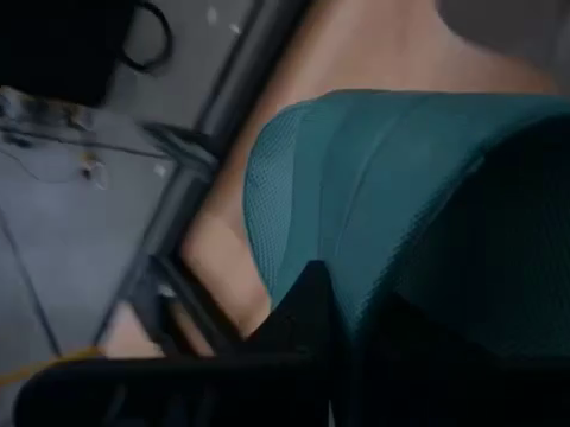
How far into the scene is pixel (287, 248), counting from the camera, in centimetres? 13.2
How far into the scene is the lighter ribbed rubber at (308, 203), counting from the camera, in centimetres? 12.3
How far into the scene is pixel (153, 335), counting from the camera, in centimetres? 37.2
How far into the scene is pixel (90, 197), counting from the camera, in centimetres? 210.5
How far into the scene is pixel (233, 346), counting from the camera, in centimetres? 31.6
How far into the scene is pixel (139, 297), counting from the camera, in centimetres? 38.7
